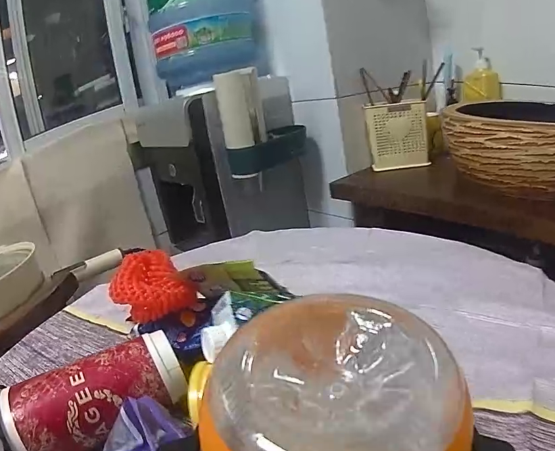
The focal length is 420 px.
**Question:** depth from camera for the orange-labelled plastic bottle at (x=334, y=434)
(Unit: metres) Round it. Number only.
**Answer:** 0.06

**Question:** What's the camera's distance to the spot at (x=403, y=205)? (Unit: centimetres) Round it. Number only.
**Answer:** 76

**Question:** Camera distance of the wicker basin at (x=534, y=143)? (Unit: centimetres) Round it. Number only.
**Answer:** 55

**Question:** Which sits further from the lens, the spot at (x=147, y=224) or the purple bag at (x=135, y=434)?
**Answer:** spot at (x=147, y=224)

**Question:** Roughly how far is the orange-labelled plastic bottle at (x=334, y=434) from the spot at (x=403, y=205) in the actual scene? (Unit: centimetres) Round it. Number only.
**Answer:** 74

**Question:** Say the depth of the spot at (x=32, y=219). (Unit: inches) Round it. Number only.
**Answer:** 38

